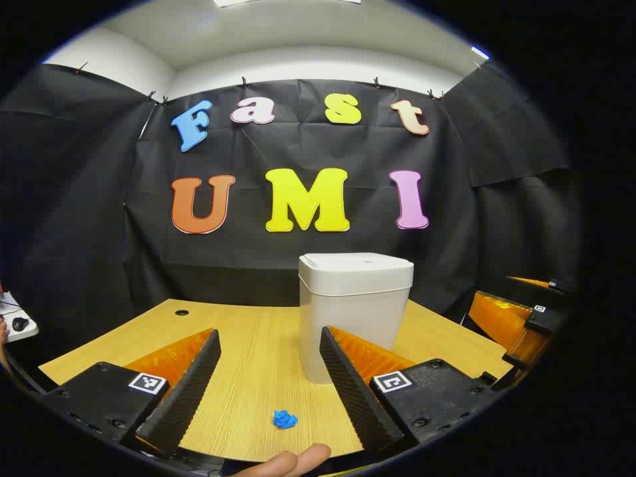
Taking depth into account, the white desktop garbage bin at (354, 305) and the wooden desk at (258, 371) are 267 mm apart.
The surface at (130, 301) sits 653 mm from the camera.
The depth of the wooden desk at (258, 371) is 350 mm.
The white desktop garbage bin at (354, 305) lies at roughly 305 mm from the camera.
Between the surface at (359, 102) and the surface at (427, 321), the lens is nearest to the surface at (427, 321).
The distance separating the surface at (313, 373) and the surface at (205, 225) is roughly 698 mm.
